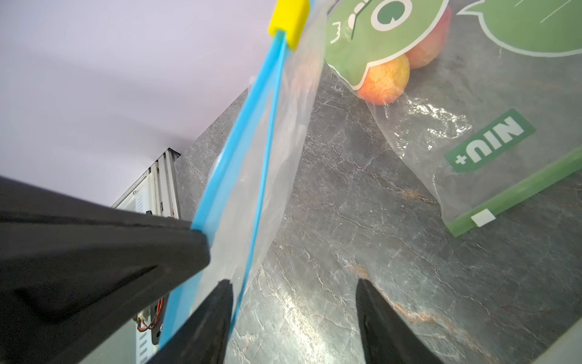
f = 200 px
[request] How far does the camera sit from pixel (x=133, y=49)? (in metres)
[reply] approximately 0.400 metres
[request] Is pixel (x=298, y=321) further away from the camera than pixel (x=424, y=298)? True or false?
[reply] true
[request] please estimate depth for the green bag at (x=488, y=132)
(in metres)
[reply] approximately 0.219 metres
[request] Please determine how far apart the green bag at (x=488, y=132) and pixel (x=133, y=49) are. (in metres)
[reply] approximately 0.586 metres
[request] How far off is pixel (x=352, y=319) from whoever took this picture? (in metres)
[reply] approximately 0.216 metres
[request] Could you estimate how far pixel (x=497, y=140) is from the camera? (in metres)
[reply] approximately 0.211 metres
